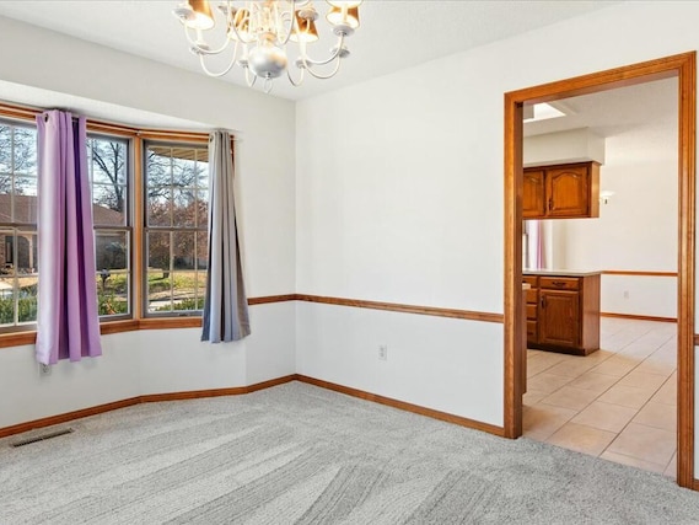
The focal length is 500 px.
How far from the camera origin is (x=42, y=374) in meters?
3.43

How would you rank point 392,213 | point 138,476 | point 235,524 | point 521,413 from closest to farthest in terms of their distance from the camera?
1. point 235,524
2. point 138,476
3. point 521,413
4. point 392,213

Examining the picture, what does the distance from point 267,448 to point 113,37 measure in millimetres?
2818

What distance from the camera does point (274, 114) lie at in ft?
14.6

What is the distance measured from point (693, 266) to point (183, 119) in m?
3.49

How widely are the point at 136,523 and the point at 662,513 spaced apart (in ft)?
8.11

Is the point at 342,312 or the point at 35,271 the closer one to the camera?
the point at 35,271

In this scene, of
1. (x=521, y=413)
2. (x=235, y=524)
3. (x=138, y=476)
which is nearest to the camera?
(x=235, y=524)

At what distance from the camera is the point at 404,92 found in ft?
12.5

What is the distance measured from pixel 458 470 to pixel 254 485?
3.72ft

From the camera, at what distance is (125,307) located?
157 inches

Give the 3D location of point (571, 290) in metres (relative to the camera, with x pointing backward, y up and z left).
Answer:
(-5.77, -0.33, -2.58)

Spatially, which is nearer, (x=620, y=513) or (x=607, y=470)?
(x=620, y=513)

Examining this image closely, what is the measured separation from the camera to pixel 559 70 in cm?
306

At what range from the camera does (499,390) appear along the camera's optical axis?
333cm

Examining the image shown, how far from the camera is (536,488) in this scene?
8.54 ft

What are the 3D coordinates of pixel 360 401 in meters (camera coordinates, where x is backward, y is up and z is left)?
(-4.05, -1.13, -0.09)

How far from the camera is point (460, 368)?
11.6ft

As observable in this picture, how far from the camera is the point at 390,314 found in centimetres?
396

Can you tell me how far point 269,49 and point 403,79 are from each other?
2.17m

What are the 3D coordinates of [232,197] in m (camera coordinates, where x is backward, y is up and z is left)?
(-4.07, 0.54, 0.96)

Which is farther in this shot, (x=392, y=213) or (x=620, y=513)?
(x=392, y=213)

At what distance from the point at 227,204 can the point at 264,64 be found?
2.32 m
